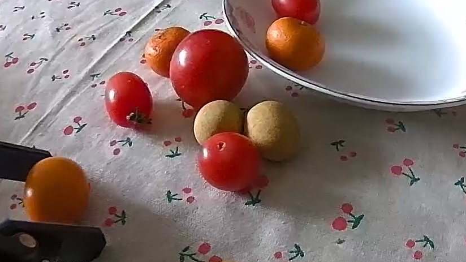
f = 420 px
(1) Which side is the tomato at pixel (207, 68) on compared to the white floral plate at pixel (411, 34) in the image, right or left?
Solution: left
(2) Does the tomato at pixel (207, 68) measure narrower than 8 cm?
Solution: yes
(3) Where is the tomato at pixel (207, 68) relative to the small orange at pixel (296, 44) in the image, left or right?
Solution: left
